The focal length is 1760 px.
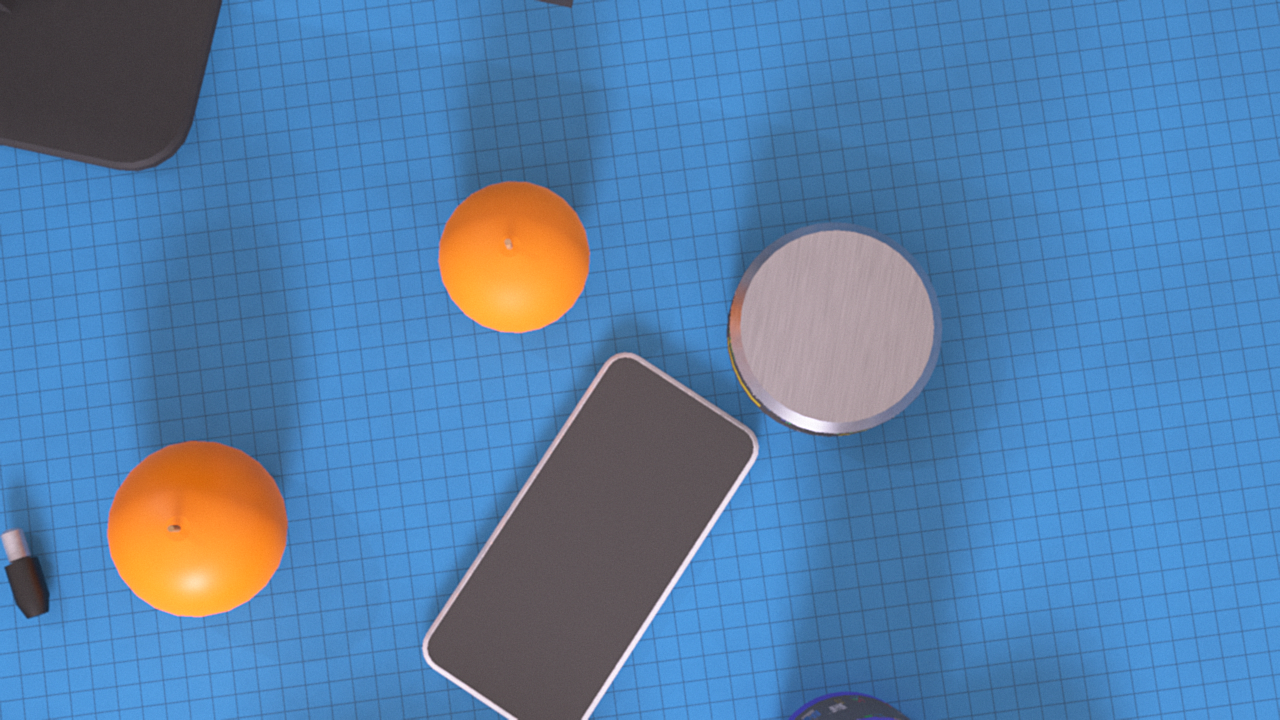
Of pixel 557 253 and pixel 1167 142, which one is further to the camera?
pixel 1167 142

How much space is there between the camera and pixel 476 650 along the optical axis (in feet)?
2.35

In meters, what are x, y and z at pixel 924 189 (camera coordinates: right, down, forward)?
(0.120, -0.072, 0.742)

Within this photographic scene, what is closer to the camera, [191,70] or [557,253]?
[557,253]

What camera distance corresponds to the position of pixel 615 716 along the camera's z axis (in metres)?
0.72

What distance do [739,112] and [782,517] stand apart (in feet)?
0.56

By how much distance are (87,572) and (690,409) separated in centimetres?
25.7

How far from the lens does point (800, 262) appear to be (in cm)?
70.4

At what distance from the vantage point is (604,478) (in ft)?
2.37

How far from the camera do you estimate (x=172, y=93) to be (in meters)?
0.74

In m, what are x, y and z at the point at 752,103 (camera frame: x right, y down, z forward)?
(0.048, -0.108, 0.746)

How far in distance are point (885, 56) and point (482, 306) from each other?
205mm

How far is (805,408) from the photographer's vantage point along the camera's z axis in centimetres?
69.9

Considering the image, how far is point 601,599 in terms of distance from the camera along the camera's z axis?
71.8 cm

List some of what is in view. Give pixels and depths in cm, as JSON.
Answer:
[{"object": "phone", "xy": [591, 545], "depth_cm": 72.0}]

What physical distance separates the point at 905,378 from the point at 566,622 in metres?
0.17

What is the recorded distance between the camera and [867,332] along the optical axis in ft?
2.30
